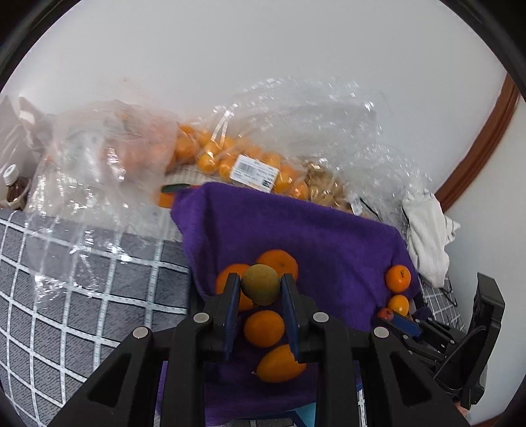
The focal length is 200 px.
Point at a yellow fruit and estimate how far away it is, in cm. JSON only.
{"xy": [278, 367], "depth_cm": 12.6}
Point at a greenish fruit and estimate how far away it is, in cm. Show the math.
Pixel: (260, 280)
Edge pixels: (248, 297), (275, 270)
Size in pixels = √((275 - 248)² + (297 - 270)²) = 38 px
Actual size ≈ 2.3 cm
Distance = focal length · actual size / size in pixels = 200 · 2.3 / 38 = 12.1 cm
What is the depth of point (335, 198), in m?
0.29
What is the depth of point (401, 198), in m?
0.38
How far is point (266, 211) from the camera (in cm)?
22.9
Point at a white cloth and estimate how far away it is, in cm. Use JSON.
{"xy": [431, 230], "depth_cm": 30.3}
